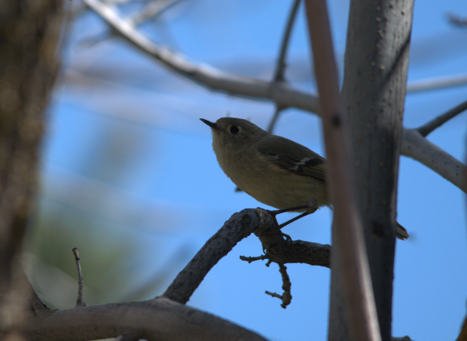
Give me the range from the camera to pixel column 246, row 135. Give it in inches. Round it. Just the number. 11
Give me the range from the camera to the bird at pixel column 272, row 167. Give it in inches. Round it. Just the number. 10
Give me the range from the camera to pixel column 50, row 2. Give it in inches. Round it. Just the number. 5
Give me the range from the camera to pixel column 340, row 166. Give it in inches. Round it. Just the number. 5
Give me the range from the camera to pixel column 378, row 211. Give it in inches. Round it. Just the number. 7
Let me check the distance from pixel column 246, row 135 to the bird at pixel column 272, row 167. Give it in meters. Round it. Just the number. 0.04
